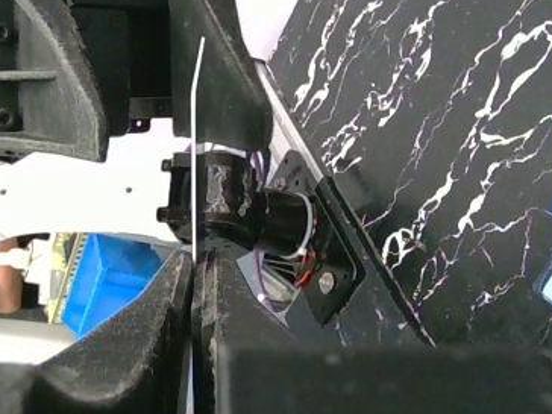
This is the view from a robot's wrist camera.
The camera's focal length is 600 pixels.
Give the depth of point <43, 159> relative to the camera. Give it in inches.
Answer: It's 20.1 in away.
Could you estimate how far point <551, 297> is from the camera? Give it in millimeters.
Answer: The depth is 340 mm.
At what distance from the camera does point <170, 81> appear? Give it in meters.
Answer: Somewhere near 0.246 m.
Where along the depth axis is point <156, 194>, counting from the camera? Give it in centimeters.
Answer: 51.3 cm, roughly.
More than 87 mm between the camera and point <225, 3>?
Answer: yes
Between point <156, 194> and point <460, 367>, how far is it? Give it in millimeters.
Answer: 492 mm
